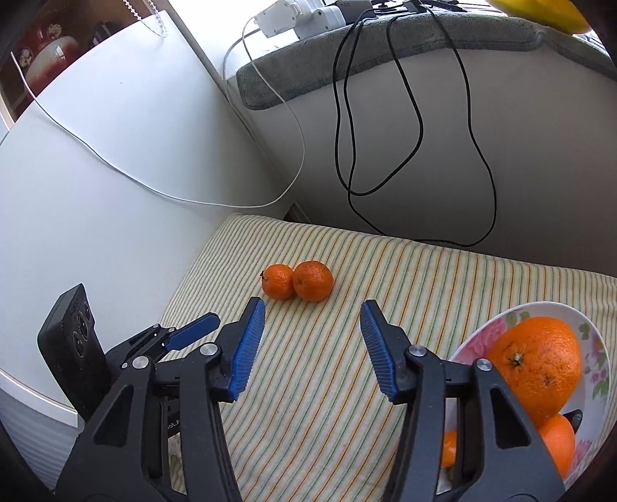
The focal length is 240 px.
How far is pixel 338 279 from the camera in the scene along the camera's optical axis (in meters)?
0.234

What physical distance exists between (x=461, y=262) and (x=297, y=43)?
321 millimetres

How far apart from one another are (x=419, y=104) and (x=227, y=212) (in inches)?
13.62

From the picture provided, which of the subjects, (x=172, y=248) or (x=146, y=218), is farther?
(x=172, y=248)

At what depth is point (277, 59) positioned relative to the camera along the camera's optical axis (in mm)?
252

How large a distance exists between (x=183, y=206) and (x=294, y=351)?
0.913ft

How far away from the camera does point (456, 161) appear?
0.256 metres

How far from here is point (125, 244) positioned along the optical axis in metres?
0.267

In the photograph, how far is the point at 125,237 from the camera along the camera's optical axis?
26.4 centimetres

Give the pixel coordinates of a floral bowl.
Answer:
(596, 340)

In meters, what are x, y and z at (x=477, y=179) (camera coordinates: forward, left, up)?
(0.259, -0.229, 0.089)

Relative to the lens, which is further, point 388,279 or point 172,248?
point 172,248

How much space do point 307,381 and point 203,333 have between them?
0.107 metres

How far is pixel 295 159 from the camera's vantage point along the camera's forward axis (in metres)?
0.409

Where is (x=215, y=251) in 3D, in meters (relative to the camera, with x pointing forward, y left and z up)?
(0.349, 0.147, -0.010)

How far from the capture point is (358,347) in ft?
0.611

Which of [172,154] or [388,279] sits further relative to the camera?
[172,154]

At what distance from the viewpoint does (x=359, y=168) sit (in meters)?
0.353
